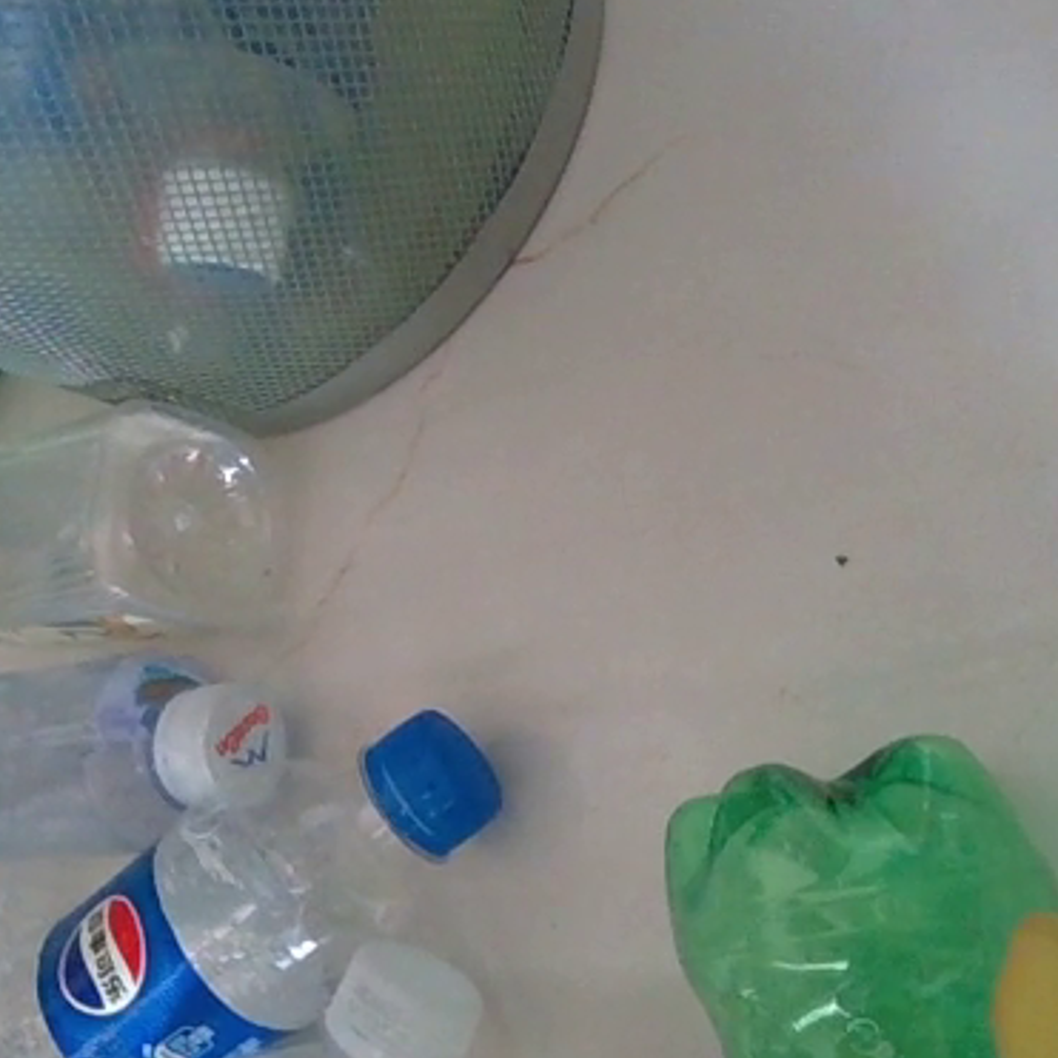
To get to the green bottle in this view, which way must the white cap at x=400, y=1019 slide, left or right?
Right.
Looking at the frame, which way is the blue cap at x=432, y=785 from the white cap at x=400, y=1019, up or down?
Up.
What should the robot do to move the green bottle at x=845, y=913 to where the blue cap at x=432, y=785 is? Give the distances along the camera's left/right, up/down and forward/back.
2.5 inches left, then 0.2 inches up, then 3.0 inches forward.
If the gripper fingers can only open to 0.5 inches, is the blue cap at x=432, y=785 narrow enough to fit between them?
No.
